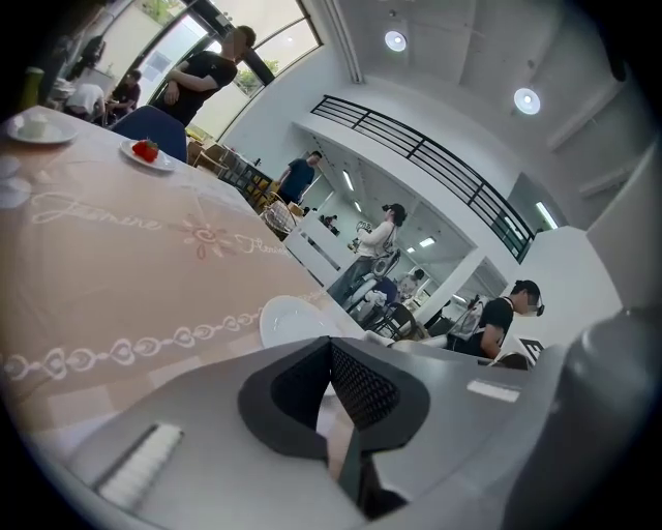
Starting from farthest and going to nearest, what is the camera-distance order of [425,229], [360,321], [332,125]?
[425,229] → [332,125] → [360,321]

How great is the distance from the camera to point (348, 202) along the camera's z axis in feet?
15.10

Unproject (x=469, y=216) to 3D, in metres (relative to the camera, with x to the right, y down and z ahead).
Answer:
(2.464, -0.819, 2.185)

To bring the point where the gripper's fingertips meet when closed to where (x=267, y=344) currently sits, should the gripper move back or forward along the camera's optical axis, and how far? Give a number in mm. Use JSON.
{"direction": "forward", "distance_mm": 33}

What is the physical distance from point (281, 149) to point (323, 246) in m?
4.10

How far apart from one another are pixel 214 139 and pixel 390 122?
382.5 cm

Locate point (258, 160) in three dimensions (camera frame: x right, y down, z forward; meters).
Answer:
(-1.472, -2.073, 2.682)

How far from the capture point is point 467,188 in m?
2.27

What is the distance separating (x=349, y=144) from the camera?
111.31 inches

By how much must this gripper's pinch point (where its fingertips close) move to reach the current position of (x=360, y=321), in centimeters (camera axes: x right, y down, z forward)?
(41.5, 77.6, 199.9)

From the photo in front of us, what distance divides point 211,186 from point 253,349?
0.46 meters

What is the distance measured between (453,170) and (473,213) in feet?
3.17

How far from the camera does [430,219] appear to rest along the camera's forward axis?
3.14m

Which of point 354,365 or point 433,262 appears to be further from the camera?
point 433,262

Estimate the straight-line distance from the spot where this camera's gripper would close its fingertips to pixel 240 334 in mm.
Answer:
103

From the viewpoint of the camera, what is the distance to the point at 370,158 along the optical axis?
8.870 ft

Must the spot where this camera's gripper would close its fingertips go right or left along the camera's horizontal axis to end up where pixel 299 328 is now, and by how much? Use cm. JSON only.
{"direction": "left", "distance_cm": 5.0}

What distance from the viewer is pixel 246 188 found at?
298.2 cm

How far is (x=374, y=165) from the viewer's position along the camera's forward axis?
2.74 meters

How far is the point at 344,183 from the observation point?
4.49 metres

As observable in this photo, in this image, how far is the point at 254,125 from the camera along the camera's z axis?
259.4 cm

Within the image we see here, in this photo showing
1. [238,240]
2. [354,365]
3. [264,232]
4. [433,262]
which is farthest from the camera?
[433,262]

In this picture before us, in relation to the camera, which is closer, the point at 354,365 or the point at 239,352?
the point at 354,365

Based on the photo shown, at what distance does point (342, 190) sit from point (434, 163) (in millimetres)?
2730

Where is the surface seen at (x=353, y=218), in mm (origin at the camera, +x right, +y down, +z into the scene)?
(694, -1346, 4654)

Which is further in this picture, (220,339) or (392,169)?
(392,169)

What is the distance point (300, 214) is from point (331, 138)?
2.47 metres
